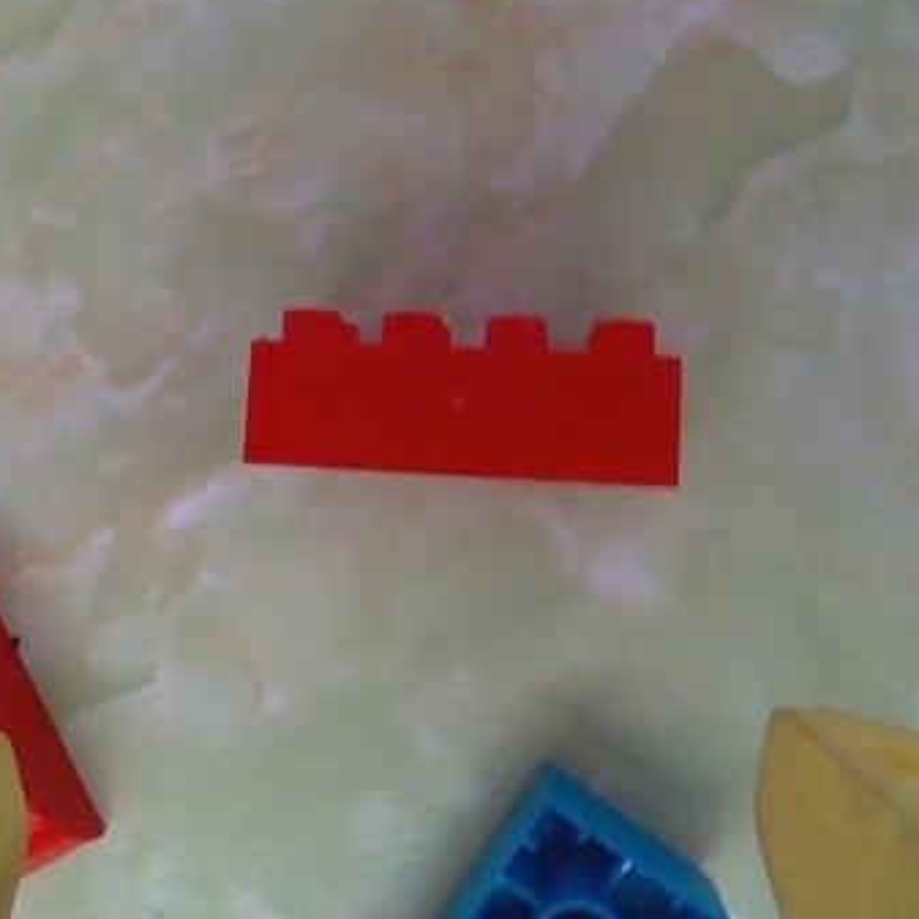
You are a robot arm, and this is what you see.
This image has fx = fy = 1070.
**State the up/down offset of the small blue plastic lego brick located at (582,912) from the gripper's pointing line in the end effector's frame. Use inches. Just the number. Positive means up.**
-3

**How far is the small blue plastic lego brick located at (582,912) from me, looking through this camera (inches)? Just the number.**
6

